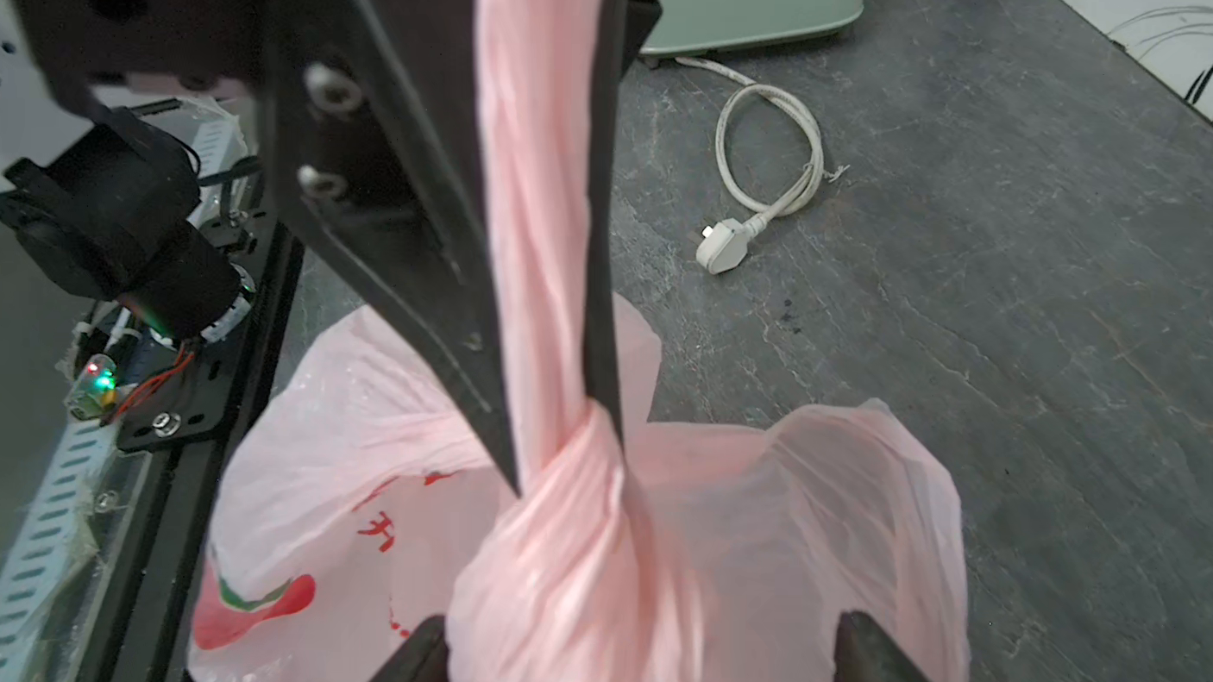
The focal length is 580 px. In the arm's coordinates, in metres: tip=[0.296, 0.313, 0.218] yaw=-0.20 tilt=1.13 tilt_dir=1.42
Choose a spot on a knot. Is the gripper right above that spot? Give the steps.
Knot: pixel (579, 478)
Where the gripper would land: (651, 639)
Offset right in the picture: about -0.006 m
Offset up in the picture: about 0.010 m
Picture right, in the arm's axes = (cos(yaw), sin(yaw)) = (cos(-0.20), sin(-0.20)) = (0.980, -0.199)
Picture up, in the arm's axes = (-sin(yaw), cos(yaw)) = (0.199, 0.980)
Move = offset right * picture right + offset up * picture up = -0.006 * (0.980, -0.199) + 0.010 * (0.199, 0.980) = (-0.004, 0.011) m
Goal = tip + move = (0.296, 0.313) + (-0.004, 0.011) = (0.292, 0.324) m
Distance to move = sqrt((-0.004)^2 + 0.011^2) = 0.012 m
Lined up (within 0.02 m)? 0.012 < 0.02, so yes
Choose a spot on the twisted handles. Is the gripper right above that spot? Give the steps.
Twisted handles: pixel (533, 155)
Where the gripper would land: (651, 639)
Offset right in the picture: about -0.009 m
Offset up in the picture: about 0.037 m
Picture right, in the arm's axes = (cos(yaw), sin(yaw)) = (cos(-0.20), sin(-0.20)) = (0.980, -0.199)
Picture up, in the arm's axes = (-sin(yaw), cos(yaw)) = (0.199, 0.980)
Move = offset right * picture right + offset up * picture up = -0.009 * (0.980, -0.199) + 0.037 * (0.199, 0.980) = (-0.001, 0.038) m
Goal = tip + move = (0.296, 0.313) + (-0.001, 0.038) = (0.295, 0.351) m
Distance to move = sqrt((-0.001)^2 + 0.038^2) = 0.038 m
Lined up (within 0.02 m)? 0.038 >= 0.02, so no
